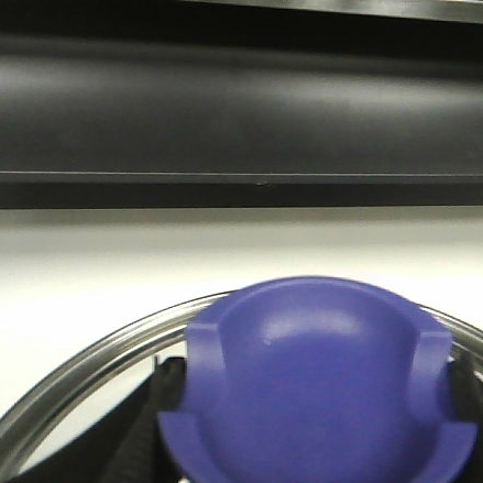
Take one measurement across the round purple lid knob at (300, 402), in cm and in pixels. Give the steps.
Real size ≈ 5.4 cm
Edges: (179, 402), (451, 402)
Size in pixels = 451 - 179 = 272 px
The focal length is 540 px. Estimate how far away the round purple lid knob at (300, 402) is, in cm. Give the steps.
Distance from the camera = focal length × real size / size in pixels = 540 × 5.4 / 272 = 10.7 cm
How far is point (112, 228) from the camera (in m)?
0.39
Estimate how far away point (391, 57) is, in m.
0.39
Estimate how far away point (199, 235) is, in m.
0.41
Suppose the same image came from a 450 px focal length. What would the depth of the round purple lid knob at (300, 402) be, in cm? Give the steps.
Distance from the camera = focal length × real size / size in pixels = 450 × 5.4 / 272 = 8.9 cm
